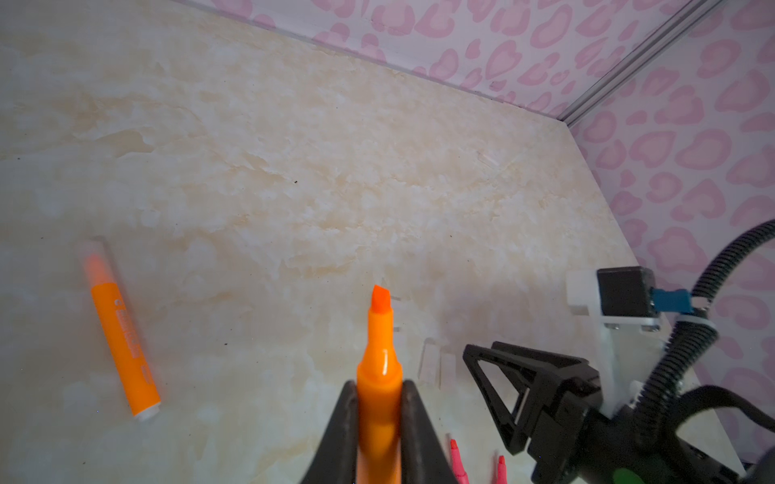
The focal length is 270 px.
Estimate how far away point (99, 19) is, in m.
0.300
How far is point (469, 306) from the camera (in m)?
0.345
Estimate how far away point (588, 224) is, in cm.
54.5
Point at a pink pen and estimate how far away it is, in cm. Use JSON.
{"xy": [456, 456], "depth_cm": 25.8}
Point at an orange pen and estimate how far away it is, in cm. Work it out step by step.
Position in the image: (122, 338)
Endpoints: (86, 241), (150, 416)
Size in pixels = sqrt((150 - 86)^2 + (416 - 241)^2) = 186 px
True size: about 14.1 cm
Depth = focal length * true size / size in pixels = 270 * 14.1 / 186 = 20.5 cm
